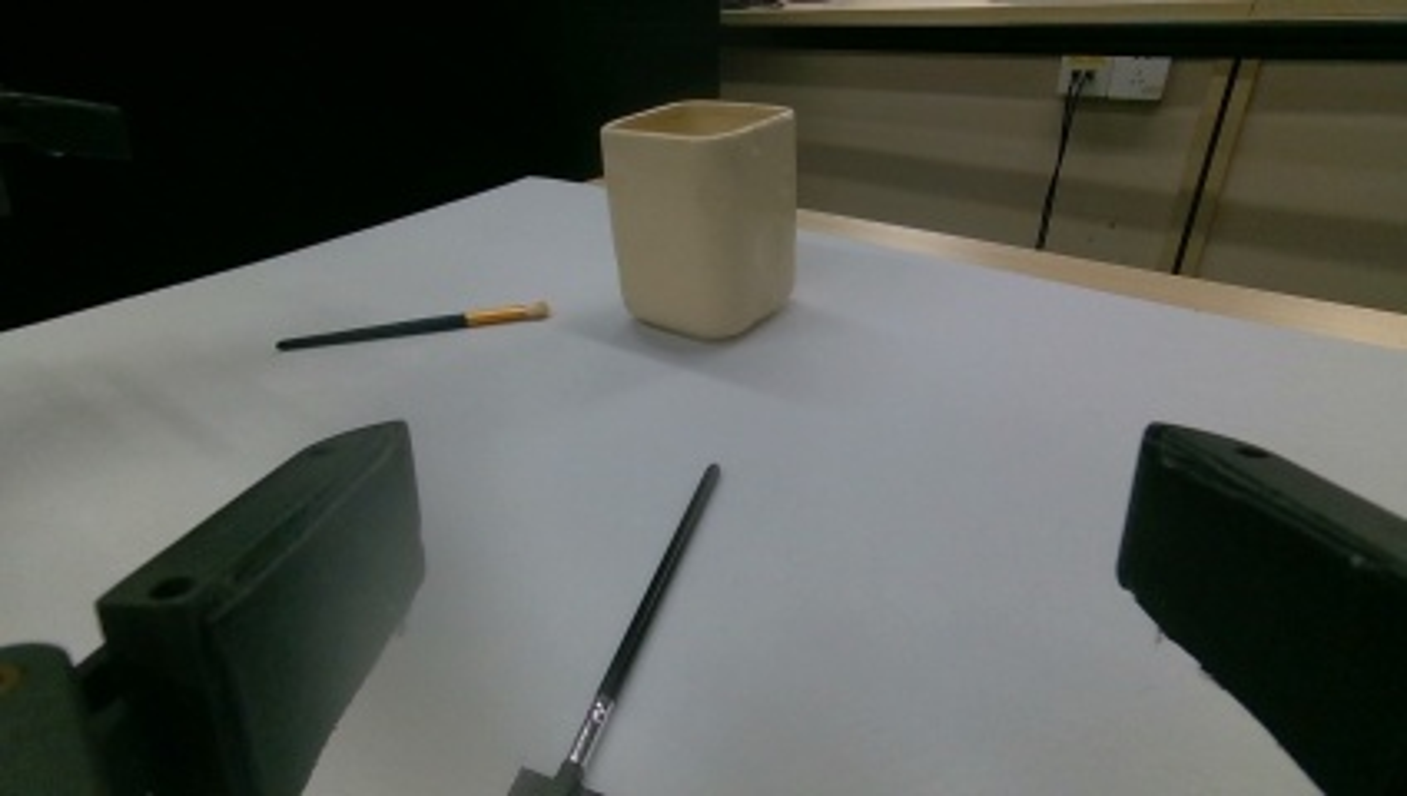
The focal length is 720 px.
Going from the pen at (x=509, y=313) to the cup at (x=701, y=154), what are the camera-frame left/right, up/down and forward/back distances? Report lengths in centimeters.
Answer: Right by 11.6 centimeters; up by 6.2 centimeters; back by 10.1 centimeters
is the cup too wide for a gripper opening of 5.1 centimeters? Return a boolean.
Answer: True
